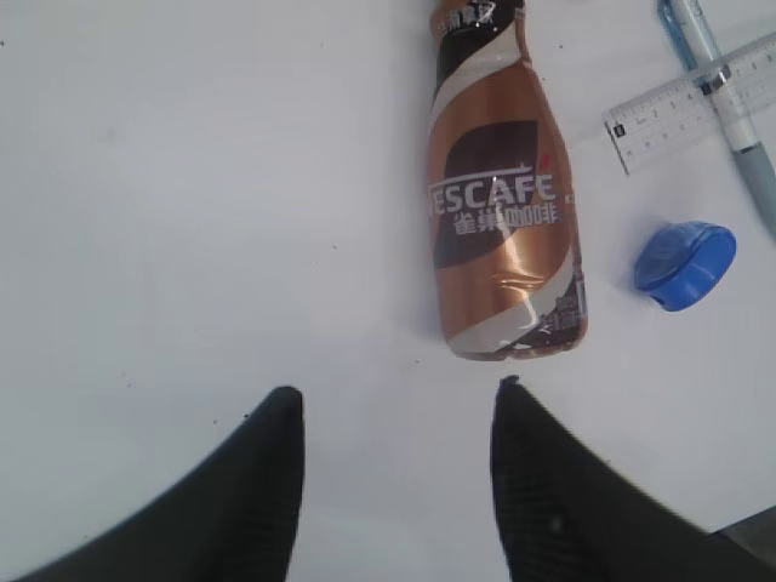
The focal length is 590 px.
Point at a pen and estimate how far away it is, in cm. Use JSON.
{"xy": [725, 85], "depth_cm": 27.2}
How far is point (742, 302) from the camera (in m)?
0.289
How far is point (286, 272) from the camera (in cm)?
25.8
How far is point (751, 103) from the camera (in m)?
0.276
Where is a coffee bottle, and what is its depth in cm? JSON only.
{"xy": [498, 212], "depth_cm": 21.3}
